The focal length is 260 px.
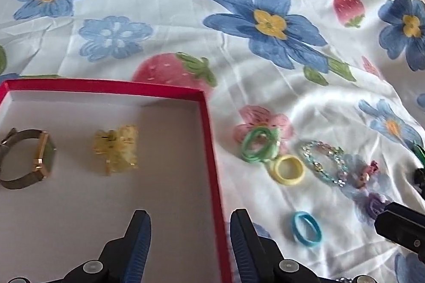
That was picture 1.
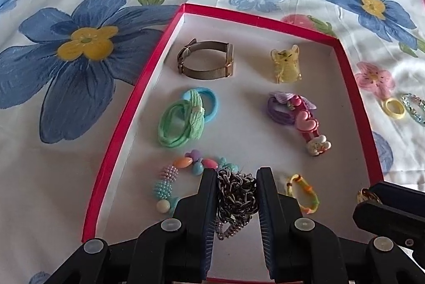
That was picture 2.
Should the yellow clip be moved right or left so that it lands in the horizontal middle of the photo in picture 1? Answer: right
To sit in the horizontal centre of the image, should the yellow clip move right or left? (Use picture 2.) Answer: left
